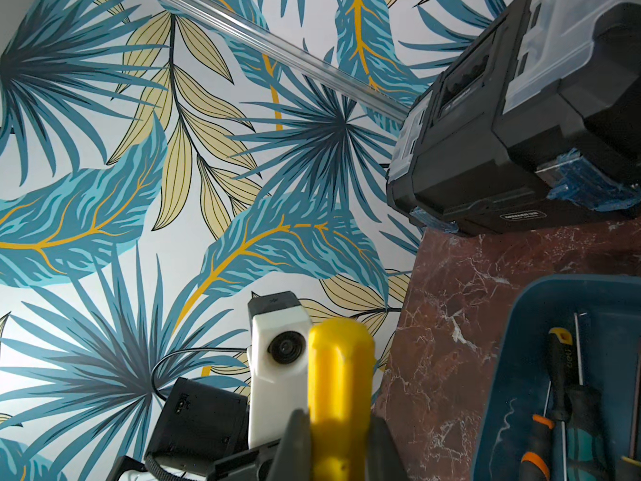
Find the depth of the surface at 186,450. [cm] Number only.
22.8
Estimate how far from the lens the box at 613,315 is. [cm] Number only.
28.8
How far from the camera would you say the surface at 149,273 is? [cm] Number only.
69.8
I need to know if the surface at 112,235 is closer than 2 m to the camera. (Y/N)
Y.
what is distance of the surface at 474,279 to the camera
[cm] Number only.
51.8
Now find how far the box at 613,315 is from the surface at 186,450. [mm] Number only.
389
